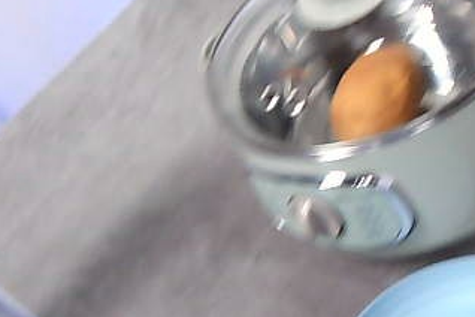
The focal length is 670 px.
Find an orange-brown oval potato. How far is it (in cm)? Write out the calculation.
Pixel: (378, 93)
Edge pixels: (332, 104), (422, 77)
Apparent size = sqrt((422 - 332)**2 + (104 - 77)**2) = 94 px
Physical size ~ 6.8 cm
Distance from the camera = focal length * physical size / apparent size = 670 * 6.8 / 94 = 48.5 cm
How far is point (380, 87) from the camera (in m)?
0.47
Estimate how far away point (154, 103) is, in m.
0.75
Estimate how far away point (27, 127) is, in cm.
82.1
